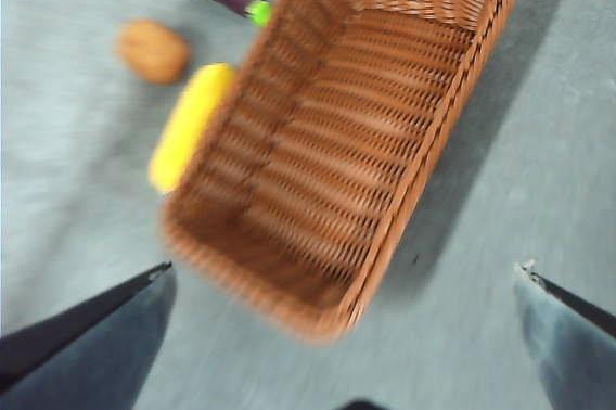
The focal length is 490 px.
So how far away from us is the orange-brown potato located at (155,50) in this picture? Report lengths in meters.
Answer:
0.479 meters
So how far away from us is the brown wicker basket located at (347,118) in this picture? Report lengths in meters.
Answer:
0.415 meters
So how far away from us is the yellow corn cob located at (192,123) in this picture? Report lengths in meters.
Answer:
0.438 meters
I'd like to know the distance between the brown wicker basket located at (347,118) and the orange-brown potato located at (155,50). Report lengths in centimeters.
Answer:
21.2 centimeters
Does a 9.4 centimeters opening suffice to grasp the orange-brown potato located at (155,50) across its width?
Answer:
yes
